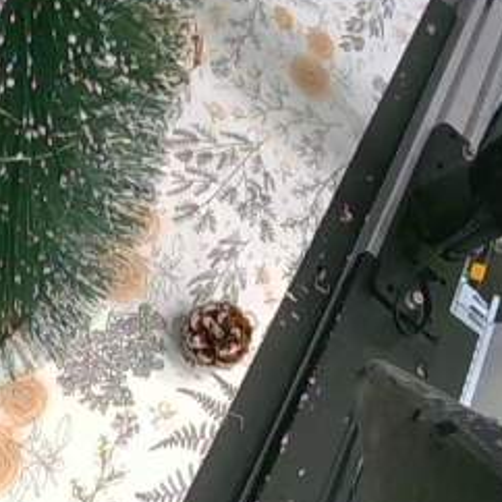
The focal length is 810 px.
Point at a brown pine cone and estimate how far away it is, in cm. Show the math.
Pixel: (220, 330)
Edges: (185, 333), (252, 333)
Size in the image = 252 - 185 = 67 px
Actual size: about 4.1 cm
Distance from the camera = focal length * actual size / size in the image = 810 * 4.1 / 67 = 49.6 cm
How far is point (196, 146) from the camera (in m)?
0.58
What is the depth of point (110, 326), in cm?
50.2
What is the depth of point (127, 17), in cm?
20.5
